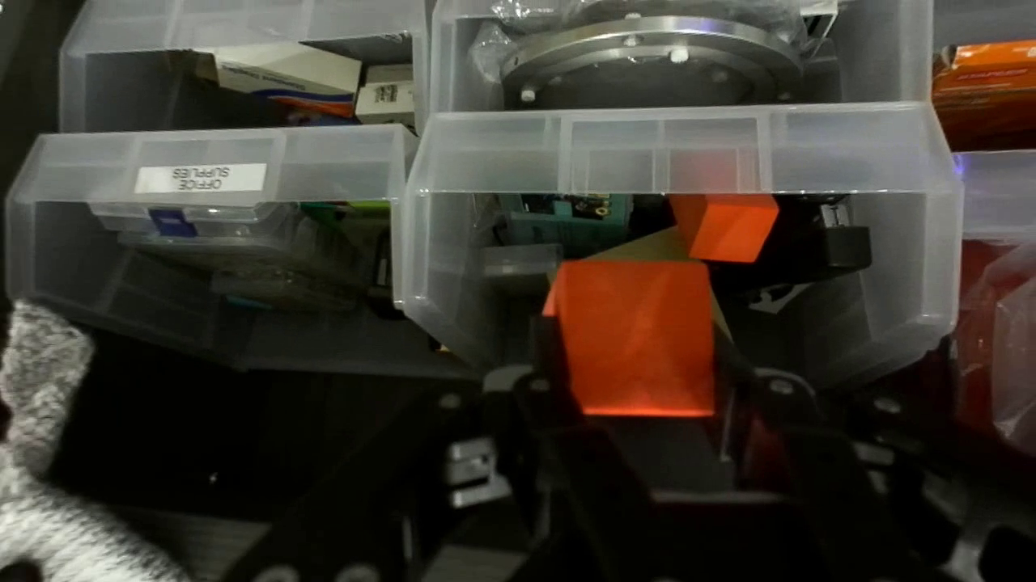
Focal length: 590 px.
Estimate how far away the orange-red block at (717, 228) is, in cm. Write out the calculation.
Real span ≈ 4.7 cm
Edges: (679, 228), (771, 228)
Span in the image = 771 − 679 = 92 px
Distance from the camera = focal length × real span ÷ span in the image = 590 × 4.7 ÷ 92 = 30.1 cm
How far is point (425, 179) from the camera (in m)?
0.329
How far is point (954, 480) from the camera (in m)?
0.102
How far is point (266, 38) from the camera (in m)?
0.397
